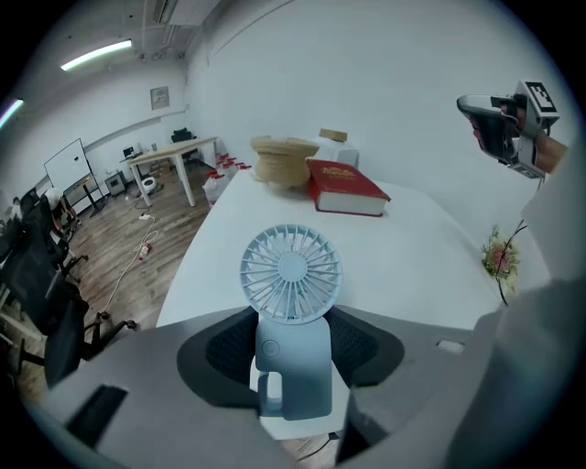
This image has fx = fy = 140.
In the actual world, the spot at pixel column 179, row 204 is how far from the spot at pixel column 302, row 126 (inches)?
91.5
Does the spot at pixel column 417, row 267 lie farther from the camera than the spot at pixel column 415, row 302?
Yes
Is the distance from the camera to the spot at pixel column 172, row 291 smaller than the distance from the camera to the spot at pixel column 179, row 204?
Yes
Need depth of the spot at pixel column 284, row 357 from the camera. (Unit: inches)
2.9
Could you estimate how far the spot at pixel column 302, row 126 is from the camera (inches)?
36.1
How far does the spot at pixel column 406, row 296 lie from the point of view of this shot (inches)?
6.5
